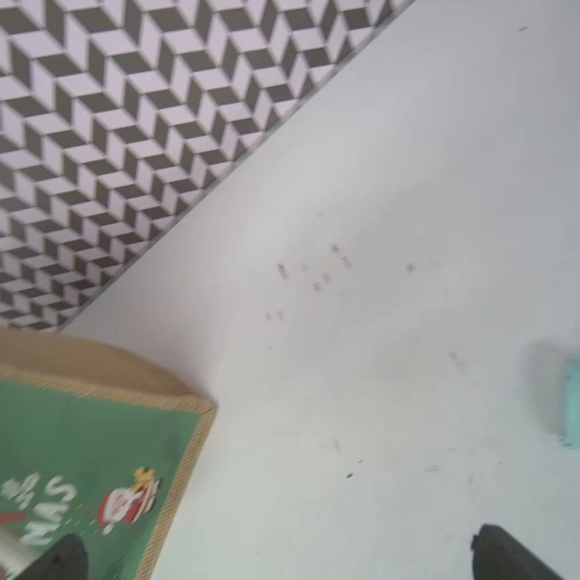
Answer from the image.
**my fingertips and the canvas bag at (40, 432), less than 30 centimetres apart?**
yep

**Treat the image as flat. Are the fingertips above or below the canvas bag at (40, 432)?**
below

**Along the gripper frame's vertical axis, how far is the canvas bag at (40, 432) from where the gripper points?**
down by 7.3 centimetres

